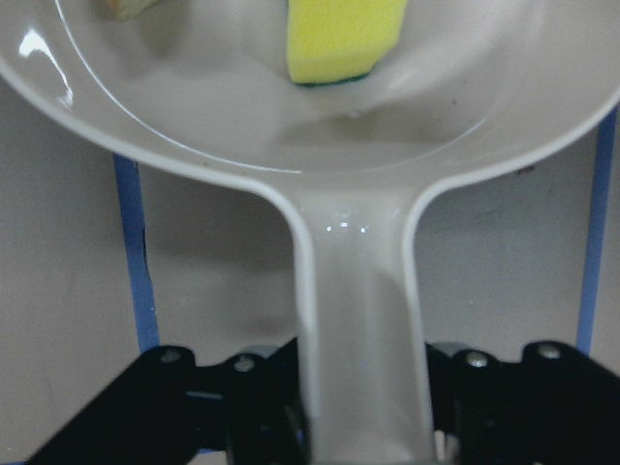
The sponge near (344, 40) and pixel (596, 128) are fifteen centimetres apart.
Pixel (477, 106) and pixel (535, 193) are eight centimetres apart.
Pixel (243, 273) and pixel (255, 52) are ten centimetres apart.
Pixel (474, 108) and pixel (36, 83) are sixteen centimetres apart.
